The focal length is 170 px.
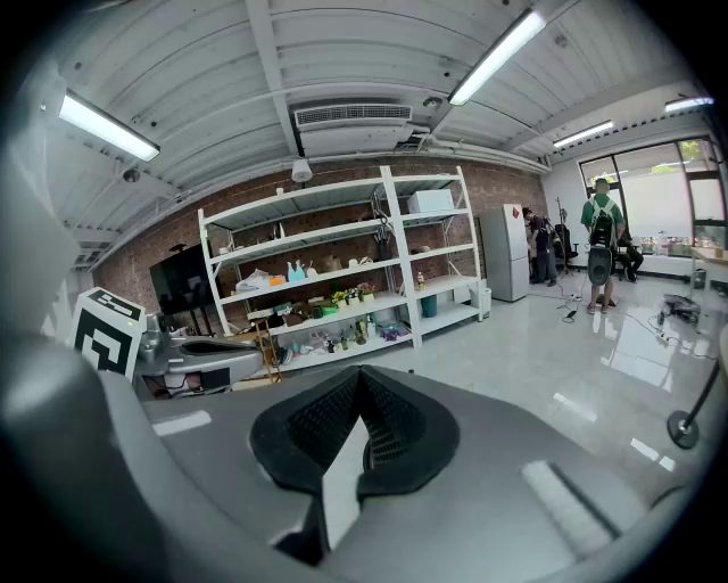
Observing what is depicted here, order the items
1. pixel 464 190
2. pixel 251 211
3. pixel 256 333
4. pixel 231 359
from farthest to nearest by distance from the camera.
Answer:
pixel 464 190, pixel 251 211, pixel 256 333, pixel 231 359

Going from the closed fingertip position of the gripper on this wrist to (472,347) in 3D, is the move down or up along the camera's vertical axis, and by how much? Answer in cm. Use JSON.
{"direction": "down", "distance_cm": 55.2}

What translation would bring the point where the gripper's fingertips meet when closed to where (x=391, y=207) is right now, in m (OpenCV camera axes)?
(0.285, -0.823, 1.457)

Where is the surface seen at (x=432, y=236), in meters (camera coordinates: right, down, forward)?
(0.997, -0.733, 2.309)

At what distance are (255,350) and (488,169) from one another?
394.1cm

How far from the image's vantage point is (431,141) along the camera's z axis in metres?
1.781

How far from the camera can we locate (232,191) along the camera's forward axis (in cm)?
182.4

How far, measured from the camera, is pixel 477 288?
190.0cm

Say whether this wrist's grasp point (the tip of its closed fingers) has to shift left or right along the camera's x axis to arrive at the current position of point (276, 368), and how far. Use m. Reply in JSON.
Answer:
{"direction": "left", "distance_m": 0.891}

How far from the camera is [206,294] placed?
1627mm

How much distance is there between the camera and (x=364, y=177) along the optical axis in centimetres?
208.2

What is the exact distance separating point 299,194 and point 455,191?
7.481ft

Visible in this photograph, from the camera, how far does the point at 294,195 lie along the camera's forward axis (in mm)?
1399

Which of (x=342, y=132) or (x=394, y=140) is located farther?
(x=394, y=140)

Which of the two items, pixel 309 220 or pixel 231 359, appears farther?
pixel 309 220

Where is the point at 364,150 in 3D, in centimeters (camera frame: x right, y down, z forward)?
(2.0, -178.1, 190.1)

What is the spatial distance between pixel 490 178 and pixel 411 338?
10.359 ft

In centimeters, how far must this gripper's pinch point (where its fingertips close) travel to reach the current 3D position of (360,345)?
177.5

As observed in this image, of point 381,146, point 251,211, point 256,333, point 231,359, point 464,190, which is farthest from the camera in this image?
point 381,146

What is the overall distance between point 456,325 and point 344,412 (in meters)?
2.341

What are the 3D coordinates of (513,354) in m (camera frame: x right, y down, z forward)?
(1.355, 0.605, 1.201)

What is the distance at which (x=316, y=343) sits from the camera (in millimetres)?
1857

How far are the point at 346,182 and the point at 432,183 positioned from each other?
104.2 centimetres

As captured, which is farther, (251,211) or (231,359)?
(251,211)

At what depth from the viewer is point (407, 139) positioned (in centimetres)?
190.3

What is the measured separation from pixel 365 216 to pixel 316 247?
0.742 m

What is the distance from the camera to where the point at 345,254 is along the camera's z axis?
2164mm
